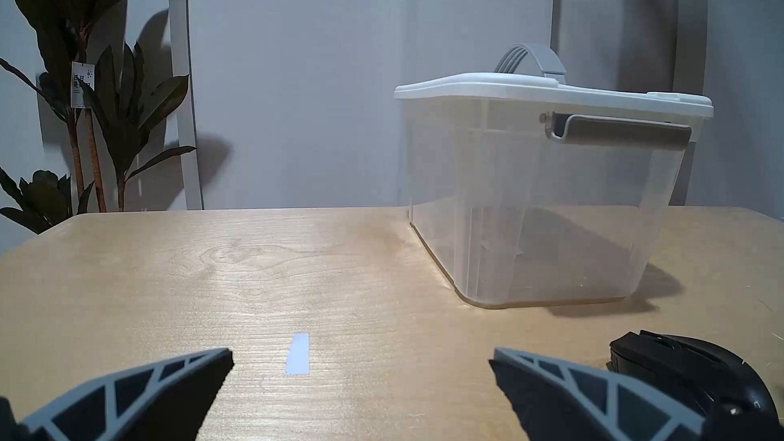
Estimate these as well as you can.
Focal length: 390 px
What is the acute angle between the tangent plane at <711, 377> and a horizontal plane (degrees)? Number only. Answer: 8
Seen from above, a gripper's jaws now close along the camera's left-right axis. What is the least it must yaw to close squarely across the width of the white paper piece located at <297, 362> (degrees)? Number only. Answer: 6
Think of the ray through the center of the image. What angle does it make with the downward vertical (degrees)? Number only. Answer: 74
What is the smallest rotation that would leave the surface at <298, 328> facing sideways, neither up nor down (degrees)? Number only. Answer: 90
